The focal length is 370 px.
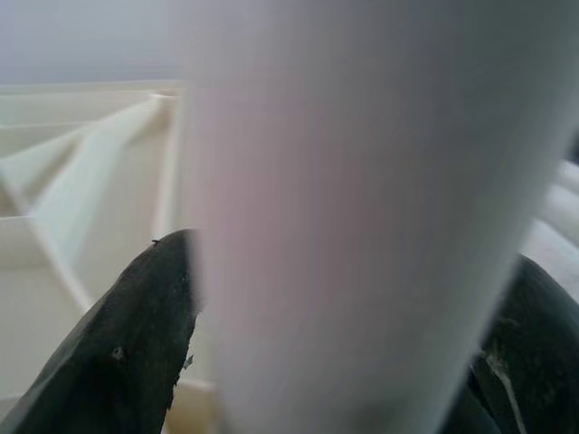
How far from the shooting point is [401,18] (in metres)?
0.061

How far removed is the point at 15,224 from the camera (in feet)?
0.594

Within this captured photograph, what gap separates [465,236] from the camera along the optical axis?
0.065 metres

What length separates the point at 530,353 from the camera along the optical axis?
2.45 inches

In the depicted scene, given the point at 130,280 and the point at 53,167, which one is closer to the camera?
the point at 130,280

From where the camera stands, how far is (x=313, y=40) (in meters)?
0.076

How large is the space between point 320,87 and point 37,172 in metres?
0.243

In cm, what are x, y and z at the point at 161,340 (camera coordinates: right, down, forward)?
(-2.3, 2.3, 6.5)

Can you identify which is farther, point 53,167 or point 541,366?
point 53,167

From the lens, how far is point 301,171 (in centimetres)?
6.8

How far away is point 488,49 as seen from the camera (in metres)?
0.064

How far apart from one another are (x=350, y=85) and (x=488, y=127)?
27 mm

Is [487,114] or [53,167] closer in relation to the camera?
[487,114]

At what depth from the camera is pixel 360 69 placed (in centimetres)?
6.5

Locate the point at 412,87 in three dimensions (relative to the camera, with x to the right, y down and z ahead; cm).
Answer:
(2.0, -2.1, 6.1)
